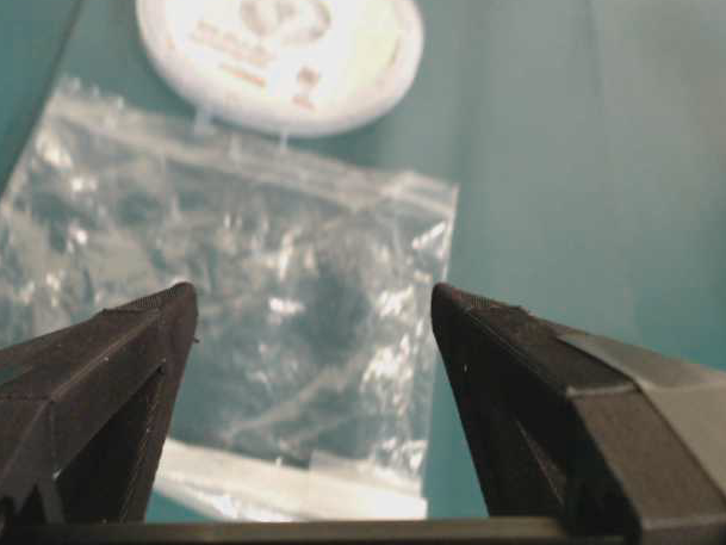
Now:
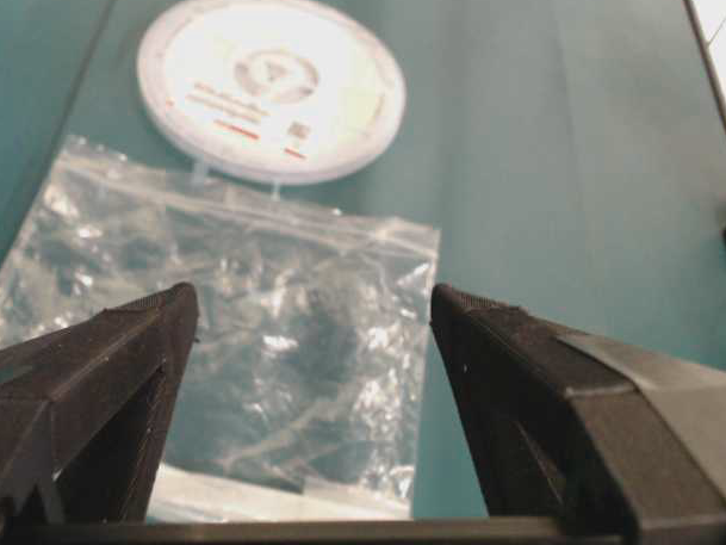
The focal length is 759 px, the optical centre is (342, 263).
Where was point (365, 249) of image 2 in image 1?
[377, 207]
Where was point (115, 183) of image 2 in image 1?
[111, 131]
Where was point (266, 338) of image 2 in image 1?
[272, 301]
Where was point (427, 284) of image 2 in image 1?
[443, 245]
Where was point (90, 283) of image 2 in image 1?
[84, 239]
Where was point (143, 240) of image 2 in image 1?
[142, 193]
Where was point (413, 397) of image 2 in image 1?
[425, 368]
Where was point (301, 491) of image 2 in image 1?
[306, 468]
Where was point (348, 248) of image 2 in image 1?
[360, 206]
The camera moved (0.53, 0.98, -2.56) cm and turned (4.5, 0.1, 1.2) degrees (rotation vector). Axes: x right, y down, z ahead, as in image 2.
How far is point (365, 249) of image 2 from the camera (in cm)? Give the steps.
Match in image 1: (377, 207)
Lens distortion: small
With the camera's turn undone = (377, 207) rotated by (-4.5, -0.1, -1.2) degrees = (375, 266)
Disparity in y = 266 - 249 = 17 px
Pixels from centre = 266 - 263 = 3 px
Depth = (focal length * move down - pixels from centre * move ahead) / disparity = (759 * 0.98 - 3 * (-2.56)) / 17 = (743.82 - (-7.68)) / 17 = 751.5 / 17 = 44.2 cm
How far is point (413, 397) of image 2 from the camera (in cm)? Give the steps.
Match in image 1: (425, 368)
Lens distortion: small
With the camera's turn undone = (425, 368) rotated by (-4.5, -0.1, -1.2) degrees = (428, 428)
Disparity in y = 428 - 397 = 31 px
Pixels from centre = 428 - 263 = 165 px
Depth = (focal length * move down - pixels from centre * move ahead) / disparity = (759 * 0.98 - 165 * (-2.56)) / 31 = (743.82 - (-422.4)) / 31 = 1166.22 / 31 = 37.6 cm
